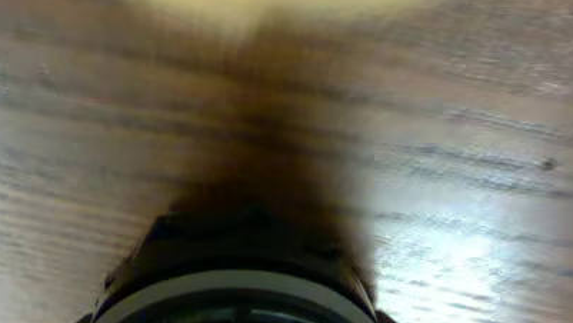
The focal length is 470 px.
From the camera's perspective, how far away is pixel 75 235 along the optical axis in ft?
0.28

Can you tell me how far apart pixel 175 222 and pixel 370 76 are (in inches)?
1.69

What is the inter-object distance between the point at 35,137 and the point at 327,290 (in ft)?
0.19

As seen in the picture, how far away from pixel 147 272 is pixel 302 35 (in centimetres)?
4.5

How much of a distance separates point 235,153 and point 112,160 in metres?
0.02

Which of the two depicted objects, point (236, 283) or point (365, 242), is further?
point (365, 242)

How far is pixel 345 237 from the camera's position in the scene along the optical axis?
92 millimetres

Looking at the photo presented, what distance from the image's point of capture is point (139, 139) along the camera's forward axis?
80mm

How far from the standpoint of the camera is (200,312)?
6.7cm

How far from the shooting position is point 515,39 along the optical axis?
79 mm

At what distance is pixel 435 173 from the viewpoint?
3.45 inches

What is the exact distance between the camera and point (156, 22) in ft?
0.24

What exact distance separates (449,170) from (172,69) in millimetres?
53

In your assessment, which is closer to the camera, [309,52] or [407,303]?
[309,52]

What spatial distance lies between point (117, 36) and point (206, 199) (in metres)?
0.03

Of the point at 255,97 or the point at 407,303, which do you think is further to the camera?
the point at 407,303

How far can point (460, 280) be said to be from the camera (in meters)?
0.10

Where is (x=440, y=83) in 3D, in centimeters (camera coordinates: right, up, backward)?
(2.6, 1.3, -8.1)

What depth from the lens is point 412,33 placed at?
0.253 feet

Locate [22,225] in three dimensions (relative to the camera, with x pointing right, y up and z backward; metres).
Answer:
(-0.051, -0.012, -0.085)

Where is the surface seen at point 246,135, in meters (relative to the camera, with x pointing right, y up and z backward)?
(-0.007, 0.005, -0.082)
